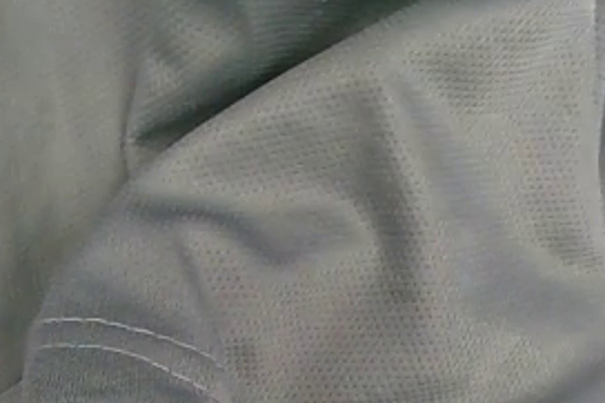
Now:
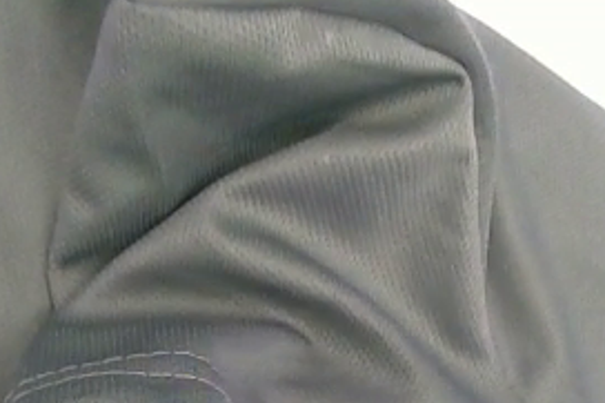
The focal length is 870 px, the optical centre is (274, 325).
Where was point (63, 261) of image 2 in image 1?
[140, 136]
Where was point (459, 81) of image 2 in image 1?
out of view
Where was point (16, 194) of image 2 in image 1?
[92, 62]
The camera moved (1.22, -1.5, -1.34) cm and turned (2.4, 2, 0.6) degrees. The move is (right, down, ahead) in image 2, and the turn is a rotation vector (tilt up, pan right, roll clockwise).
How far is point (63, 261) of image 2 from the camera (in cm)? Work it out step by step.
In image 1: (140, 136)
Lens distortion: small
Without the rotation = (140, 136) rotated by (-2.4, -2, -0.6) degrees = (108, 174)
Shift in y = 174 − 261 = -87 px
Pixels from centre = 174 − 325 = -151 px
Depth = (focal length × move down − pixels from centre × move ahead) / shift = (870 × (-1.5) − (-151) × (-1.34)) / (-87) = (-1305 − 202.34) / (-87) = -1507.34 / (-87) = 17.3 cm
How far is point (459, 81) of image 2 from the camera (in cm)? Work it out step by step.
In image 1: out of view, so can't triangulate
Estimated depth ≈ 16.4 cm
